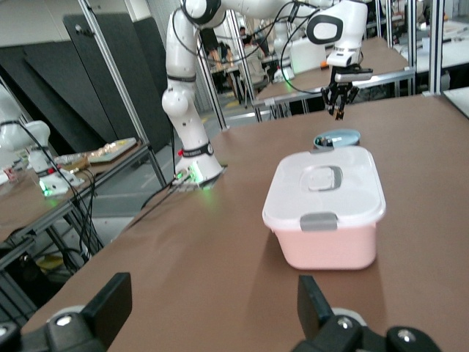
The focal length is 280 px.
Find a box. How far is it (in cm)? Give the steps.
Location: (327, 194)
Opposite edges: (263, 206), (385, 206)
Apparent size = 385 - 263 = 122 px
Physical size ≈ 24.0 cm
Depth = focal length × physical size / apparent size = 280 × 24.0 / 122 = 55.1 cm
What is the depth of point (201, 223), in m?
0.916
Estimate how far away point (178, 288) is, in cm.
68.5
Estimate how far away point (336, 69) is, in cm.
90.5
